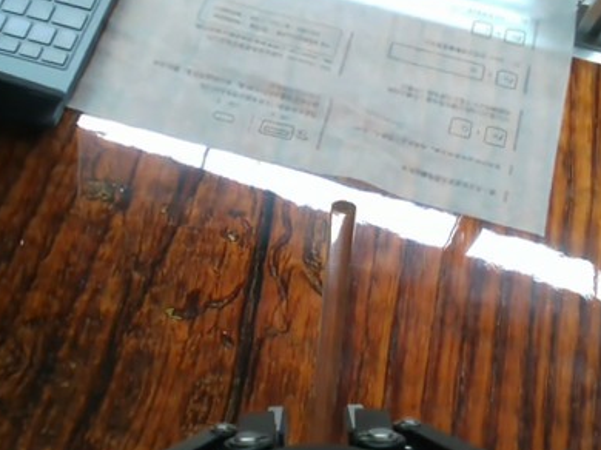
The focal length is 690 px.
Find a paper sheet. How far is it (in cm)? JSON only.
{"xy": [372, 70], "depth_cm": 52.0}
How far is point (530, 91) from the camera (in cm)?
52.2
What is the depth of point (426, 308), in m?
0.446
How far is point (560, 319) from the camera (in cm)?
45.0
